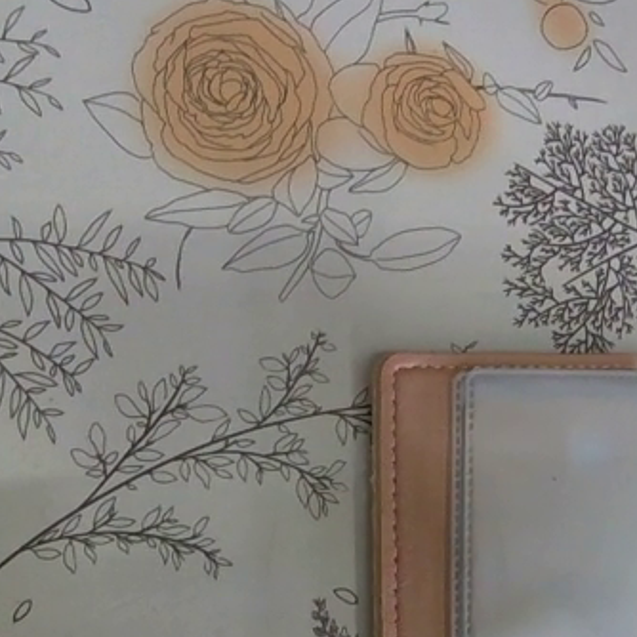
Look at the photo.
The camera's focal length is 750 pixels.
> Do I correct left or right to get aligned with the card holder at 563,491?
right
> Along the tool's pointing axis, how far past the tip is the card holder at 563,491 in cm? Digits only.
5
